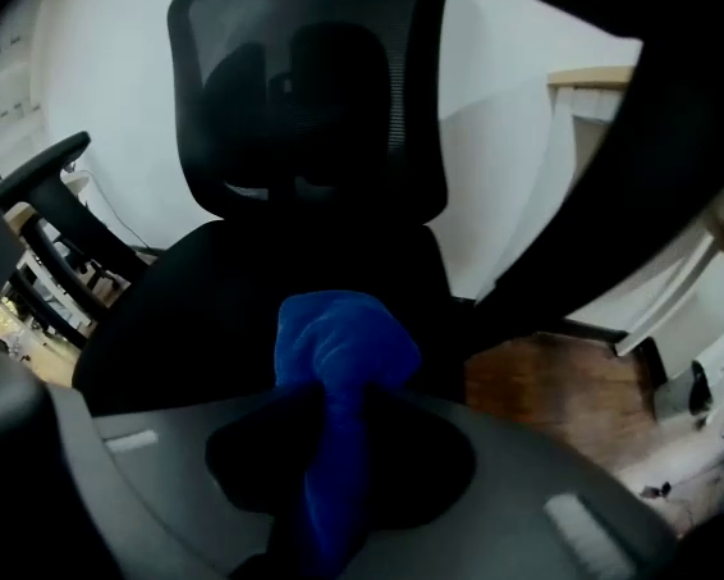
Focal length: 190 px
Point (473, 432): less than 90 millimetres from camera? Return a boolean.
True
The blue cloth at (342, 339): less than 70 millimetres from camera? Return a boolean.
False
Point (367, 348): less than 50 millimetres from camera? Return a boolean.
False
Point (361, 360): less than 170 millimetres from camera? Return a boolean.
True
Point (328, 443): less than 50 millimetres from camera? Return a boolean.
False
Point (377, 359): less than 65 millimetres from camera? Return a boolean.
False
